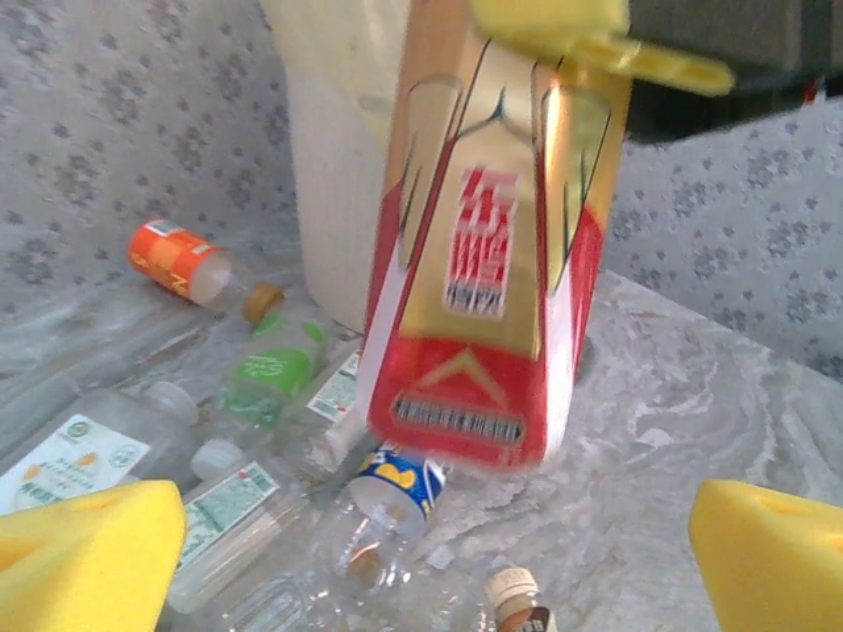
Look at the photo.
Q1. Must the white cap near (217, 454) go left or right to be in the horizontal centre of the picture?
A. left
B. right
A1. B

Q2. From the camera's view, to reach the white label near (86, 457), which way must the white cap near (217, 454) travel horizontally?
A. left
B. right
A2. A

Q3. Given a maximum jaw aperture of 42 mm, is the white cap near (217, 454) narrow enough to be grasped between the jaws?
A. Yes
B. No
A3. A

